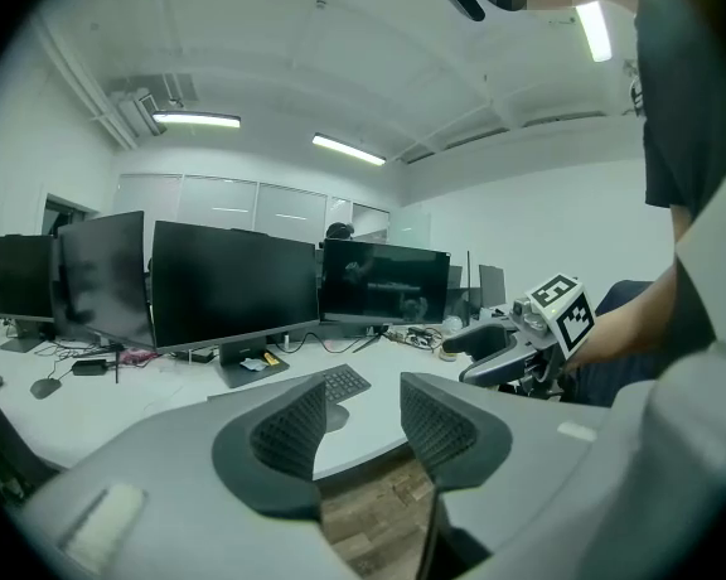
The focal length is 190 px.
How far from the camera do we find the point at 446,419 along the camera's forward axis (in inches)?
2.72

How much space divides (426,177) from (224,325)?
408.6 centimetres

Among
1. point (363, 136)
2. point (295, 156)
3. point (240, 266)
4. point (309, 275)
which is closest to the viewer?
point (240, 266)

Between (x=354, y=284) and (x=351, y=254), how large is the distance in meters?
0.129

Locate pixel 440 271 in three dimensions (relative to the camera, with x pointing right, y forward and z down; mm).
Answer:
(384, 897, -89)

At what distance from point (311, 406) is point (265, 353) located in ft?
2.145

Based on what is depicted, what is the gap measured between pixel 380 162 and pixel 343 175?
842mm

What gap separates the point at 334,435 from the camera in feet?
1.149

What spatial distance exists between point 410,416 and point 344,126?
4021 mm

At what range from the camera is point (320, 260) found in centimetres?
82.4

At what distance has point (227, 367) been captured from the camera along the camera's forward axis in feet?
1.714

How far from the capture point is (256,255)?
0.548 metres

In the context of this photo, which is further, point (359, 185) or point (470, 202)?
point (359, 185)

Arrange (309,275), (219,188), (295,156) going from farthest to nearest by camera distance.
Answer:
(295,156) → (219,188) → (309,275)

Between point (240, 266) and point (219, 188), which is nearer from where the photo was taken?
point (240, 266)

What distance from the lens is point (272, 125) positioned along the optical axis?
241.5cm

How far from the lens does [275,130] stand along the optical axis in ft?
8.078

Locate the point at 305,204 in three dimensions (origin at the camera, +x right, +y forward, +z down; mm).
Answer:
(-985, 3000, -1450)

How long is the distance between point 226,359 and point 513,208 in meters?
3.285

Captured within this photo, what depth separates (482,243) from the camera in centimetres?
251.3

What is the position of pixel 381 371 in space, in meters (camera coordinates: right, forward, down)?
(0.064, 0.645, 0.289)

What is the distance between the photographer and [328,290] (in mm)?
778

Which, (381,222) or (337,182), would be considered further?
(381,222)
